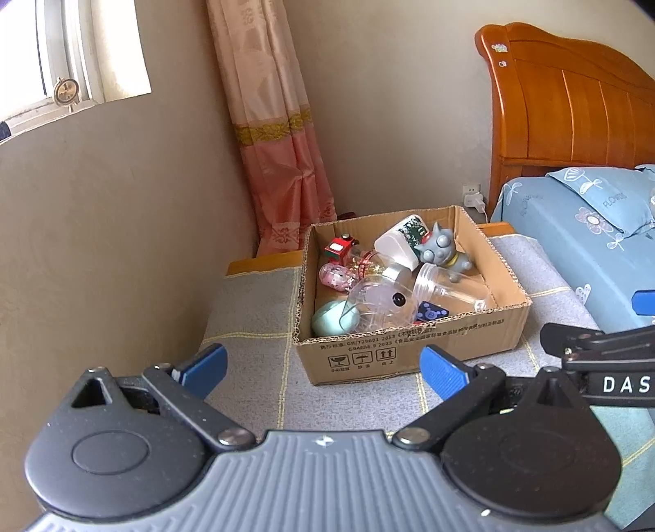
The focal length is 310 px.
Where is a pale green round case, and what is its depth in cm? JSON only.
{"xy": [334, 321], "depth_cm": 35.0}
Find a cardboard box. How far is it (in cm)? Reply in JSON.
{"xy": [409, 356], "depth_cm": 30.0}
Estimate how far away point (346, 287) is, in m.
0.412
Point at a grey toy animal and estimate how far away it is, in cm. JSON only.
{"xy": [442, 254], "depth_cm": 37.6}
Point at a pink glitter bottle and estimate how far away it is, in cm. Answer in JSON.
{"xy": [340, 276], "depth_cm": 41.3}
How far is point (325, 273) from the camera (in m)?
0.423
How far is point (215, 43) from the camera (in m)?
0.606
